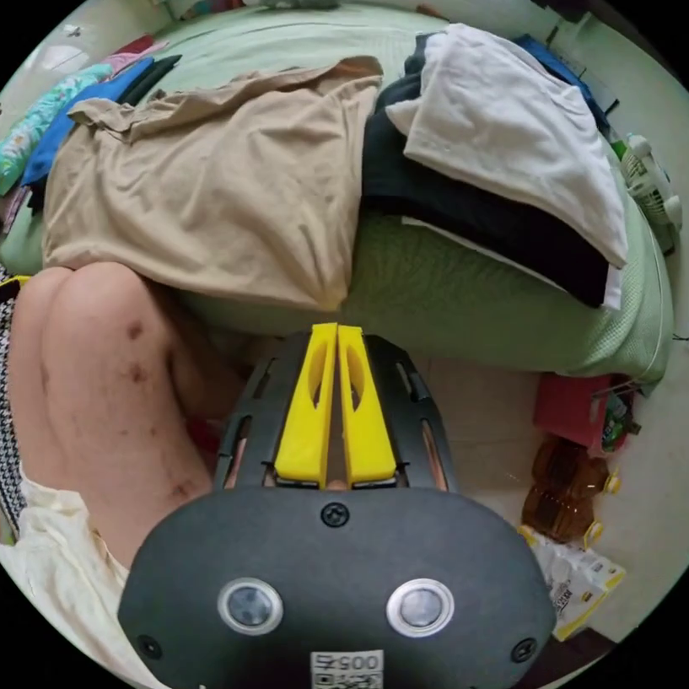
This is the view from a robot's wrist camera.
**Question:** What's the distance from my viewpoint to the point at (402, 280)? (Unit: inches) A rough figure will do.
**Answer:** The camera is 9in from the point at (402, 280).

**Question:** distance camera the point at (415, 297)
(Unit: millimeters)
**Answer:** Approximately 227mm.

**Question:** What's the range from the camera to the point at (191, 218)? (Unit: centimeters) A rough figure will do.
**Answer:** I'd say 20cm.

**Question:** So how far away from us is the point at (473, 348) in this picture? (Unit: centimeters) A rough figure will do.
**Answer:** 27cm from the camera.

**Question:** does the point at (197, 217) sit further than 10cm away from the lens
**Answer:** yes

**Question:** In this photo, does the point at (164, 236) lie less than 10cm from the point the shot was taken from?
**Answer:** no

